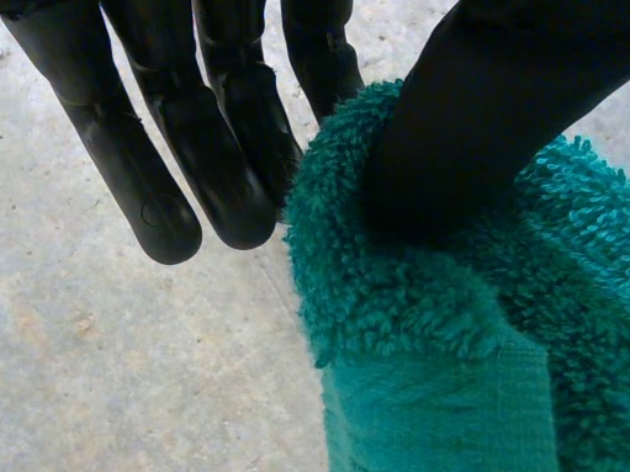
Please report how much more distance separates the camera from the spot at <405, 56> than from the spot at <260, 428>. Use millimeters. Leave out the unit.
203
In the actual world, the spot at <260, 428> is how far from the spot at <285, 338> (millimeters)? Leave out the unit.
124
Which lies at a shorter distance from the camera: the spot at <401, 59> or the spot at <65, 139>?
spot at <65, 139>
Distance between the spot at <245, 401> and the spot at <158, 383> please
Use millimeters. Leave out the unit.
117
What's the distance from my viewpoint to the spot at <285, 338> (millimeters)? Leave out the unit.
671
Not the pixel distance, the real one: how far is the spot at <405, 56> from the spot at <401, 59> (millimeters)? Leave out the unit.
11
